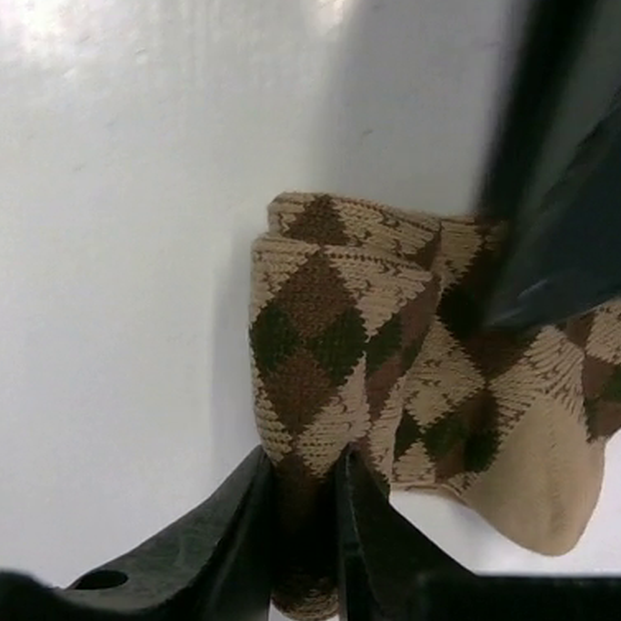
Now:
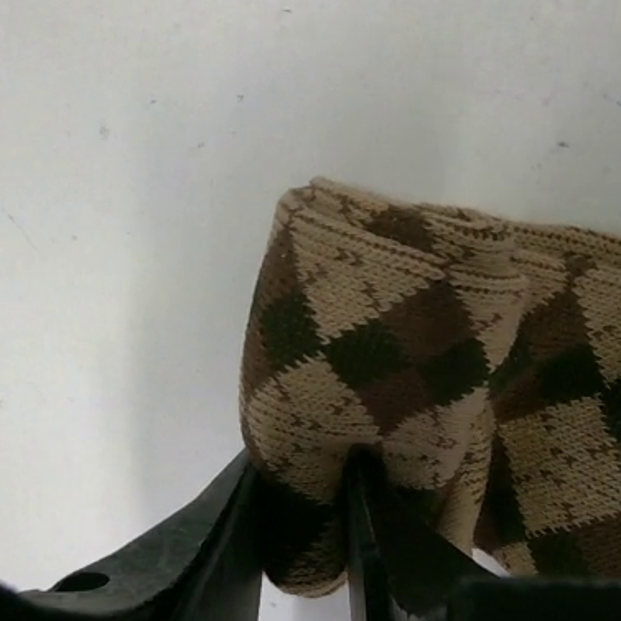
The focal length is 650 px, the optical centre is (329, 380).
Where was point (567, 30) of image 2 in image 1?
[366, 48]
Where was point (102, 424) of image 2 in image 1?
[31, 441]
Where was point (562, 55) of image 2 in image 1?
[366, 65]
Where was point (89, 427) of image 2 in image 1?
[18, 448]
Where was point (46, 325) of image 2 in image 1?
out of view
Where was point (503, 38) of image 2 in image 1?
[323, 58]
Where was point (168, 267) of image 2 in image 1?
[81, 277]
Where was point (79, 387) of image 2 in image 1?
[5, 409]
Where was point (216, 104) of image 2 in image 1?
[108, 131]
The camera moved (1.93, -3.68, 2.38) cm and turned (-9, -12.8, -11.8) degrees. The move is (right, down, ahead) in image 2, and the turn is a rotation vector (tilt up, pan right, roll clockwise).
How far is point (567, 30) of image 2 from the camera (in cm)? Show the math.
Match in image 1: (366, 48)
Lens distortion: small
With the camera's turn undone = (366, 48) rotated by (9, 12.8, 11.8) degrees = (619, -82)
Disparity in y = -82 - 30 = -112 px
Pixels from centre = -82 - 380 = -462 px
Depth = (focal length · move down - pixels from centre · move ahead) / disparity = (650 · (-3.68) - (-462) · 2.38) / (-112) = (-2392 - (-1099.56)) / (-112) = -1292.44 / (-112) = 11.5 cm
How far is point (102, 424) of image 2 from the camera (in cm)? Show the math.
Match in image 1: (31, 441)
Lens distortion: small
With the camera's turn undone = (31, 441) rotated by (9, 12.8, 11.8) degrees = (196, 295)
Disparity in y = 295 - 424 = -129 px
Pixels from centre = 295 - 380 = -85 px
Depth = (focal length · move down - pixels from centre · move ahead) / disparity = (650 · (-3.68) - (-85) · 2.38) / (-129) = (-2392 - (-202.3)) / (-129) = -2189.7 / (-129) = 17.0 cm
